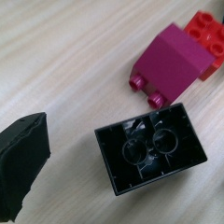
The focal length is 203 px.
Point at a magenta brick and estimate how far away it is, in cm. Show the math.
Pixel: (174, 63)
Opposite edges: (145, 91), (194, 39)
Span in the image = √((194 − 145)² + (91 − 39)²) = 71 px
Real span ≈ 4.0 cm
Distance = focal length × real span / span in the image = 203 × 4.0 / 71 = 11.4 cm
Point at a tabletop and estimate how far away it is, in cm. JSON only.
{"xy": [16, 56], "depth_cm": 13.3}
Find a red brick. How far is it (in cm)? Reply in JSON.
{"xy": [213, 38], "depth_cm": 12.8}
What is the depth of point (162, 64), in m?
0.113
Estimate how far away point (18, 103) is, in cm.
12.3
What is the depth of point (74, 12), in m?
0.148
